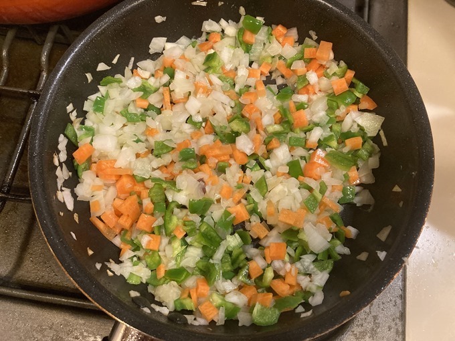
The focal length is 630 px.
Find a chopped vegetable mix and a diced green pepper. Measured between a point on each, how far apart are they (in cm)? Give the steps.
Chopped vegetable mix: at (227, 168), depth: about 43.3 cm
Diced green pepper: at (340, 160), depth: about 42.9 cm
Gap across the image: about 7.7 cm
Depth gap = 43.3 - 42.9 = 0.4 cm
Total distance = sqrt(gap across the image^2 + depth gap^2) = sqrt(7.7^2 + 0.4^2) = 7.7 cm
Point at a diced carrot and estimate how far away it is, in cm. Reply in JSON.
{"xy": [103, 228], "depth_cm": 42.2}
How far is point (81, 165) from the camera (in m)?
0.428
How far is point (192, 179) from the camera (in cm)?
42.4
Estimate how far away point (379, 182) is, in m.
0.429
